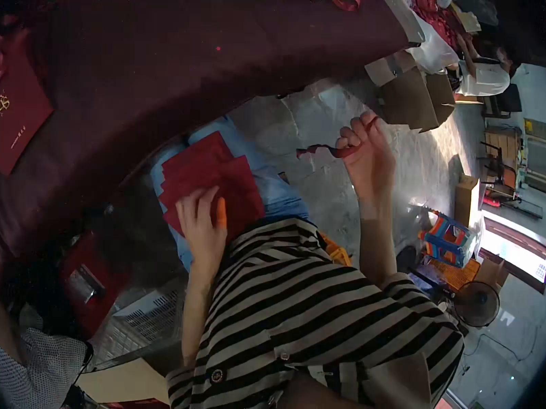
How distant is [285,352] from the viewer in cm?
17.6

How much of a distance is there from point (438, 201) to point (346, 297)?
2137 mm

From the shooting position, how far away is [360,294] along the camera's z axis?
0.740 feet

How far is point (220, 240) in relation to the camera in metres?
0.337

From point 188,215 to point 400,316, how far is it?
12.98 inches

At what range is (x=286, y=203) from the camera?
18.51 inches

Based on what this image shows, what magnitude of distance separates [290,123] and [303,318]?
951 mm

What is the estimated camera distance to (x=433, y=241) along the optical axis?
163.2 cm

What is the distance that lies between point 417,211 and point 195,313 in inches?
78.53

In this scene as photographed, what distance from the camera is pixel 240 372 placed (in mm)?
175

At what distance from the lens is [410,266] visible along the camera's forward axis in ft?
5.643

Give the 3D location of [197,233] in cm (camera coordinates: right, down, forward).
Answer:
(-11.8, 4.6, 31.1)

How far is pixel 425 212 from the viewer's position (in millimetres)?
1622

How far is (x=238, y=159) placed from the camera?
39.9 cm

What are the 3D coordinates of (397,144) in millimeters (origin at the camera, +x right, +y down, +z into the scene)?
(914, -438, 1296)

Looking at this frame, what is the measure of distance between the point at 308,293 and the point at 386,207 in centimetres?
17.5

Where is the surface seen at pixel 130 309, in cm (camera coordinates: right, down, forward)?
(-87.0, 64.8, 94.8)
